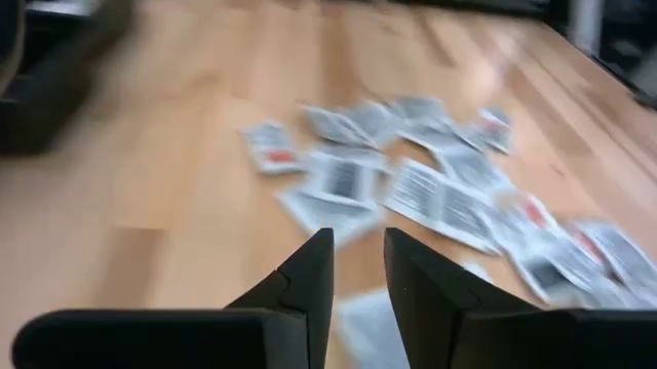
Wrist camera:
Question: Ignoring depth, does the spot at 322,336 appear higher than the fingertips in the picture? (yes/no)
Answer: No.

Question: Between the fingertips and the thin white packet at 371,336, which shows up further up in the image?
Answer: The fingertips are further up in the image.

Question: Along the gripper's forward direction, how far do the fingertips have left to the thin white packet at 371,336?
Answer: 0.034 metres from the fingertips.

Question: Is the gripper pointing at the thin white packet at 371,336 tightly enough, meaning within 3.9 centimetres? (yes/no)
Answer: no

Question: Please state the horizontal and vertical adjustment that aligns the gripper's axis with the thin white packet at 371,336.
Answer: Move 0.010 metres right and 0.072 metres down.

